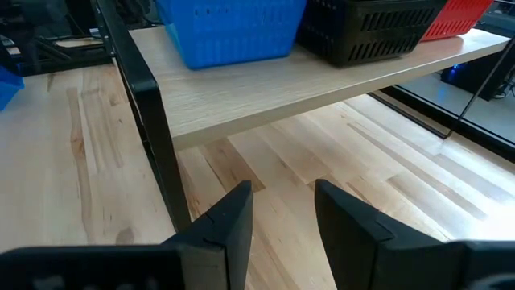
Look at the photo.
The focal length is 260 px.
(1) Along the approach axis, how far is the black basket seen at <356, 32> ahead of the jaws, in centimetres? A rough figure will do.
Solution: Estimated 12 cm.
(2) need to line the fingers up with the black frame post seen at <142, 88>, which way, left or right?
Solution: Left, that's it.
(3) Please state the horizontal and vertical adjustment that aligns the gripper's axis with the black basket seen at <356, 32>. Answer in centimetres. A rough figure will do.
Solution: Shift 6 cm right and 7 cm up.
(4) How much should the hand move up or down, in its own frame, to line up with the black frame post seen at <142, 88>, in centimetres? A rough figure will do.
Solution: It's 4 cm up.
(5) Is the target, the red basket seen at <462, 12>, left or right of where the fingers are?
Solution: Looks like right.
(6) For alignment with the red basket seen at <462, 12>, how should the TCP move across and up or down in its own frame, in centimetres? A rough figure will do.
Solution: Move the gripper 19 cm right and 9 cm up.
